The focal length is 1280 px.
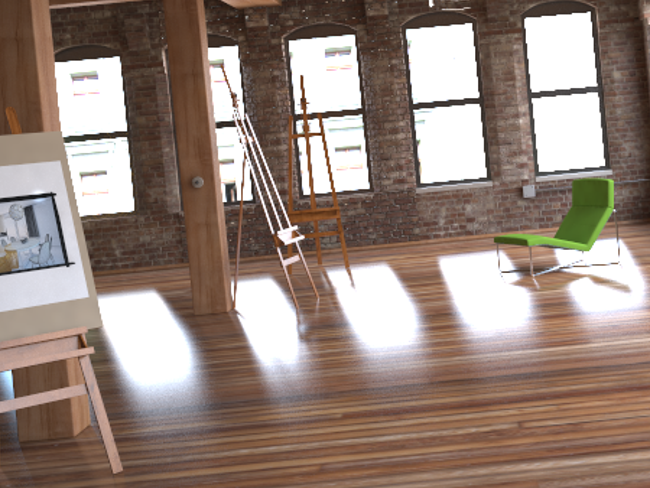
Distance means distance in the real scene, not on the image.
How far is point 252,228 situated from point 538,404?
9.98 metres

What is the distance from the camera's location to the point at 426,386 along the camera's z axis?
23.3 feet

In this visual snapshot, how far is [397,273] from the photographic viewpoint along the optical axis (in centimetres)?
1281

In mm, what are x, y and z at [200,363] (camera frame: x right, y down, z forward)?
(-818, 784, 8755)

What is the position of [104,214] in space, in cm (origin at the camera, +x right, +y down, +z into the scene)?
(-272, -38, 1638)

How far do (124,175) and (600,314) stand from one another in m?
8.74

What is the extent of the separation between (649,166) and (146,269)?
6335 mm

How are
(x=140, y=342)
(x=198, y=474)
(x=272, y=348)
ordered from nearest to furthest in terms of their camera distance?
(x=198, y=474) < (x=272, y=348) < (x=140, y=342)

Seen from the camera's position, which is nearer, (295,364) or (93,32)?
(295,364)

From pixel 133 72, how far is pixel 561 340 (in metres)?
9.27

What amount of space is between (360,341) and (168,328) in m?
2.31

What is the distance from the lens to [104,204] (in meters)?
16.4

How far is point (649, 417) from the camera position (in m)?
5.78

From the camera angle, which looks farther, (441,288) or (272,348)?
(441,288)

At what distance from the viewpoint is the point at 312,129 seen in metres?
16.0

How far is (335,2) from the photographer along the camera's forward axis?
15.6m

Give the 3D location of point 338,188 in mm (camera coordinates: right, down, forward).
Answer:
(175, -696, 16062)

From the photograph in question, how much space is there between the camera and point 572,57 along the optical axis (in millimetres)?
15625

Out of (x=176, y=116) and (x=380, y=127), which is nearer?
(x=176, y=116)

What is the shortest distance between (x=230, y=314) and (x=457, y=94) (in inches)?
230

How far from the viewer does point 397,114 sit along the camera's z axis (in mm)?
15738

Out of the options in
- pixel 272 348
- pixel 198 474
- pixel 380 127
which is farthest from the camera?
pixel 380 127

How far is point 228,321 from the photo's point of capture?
420 inches
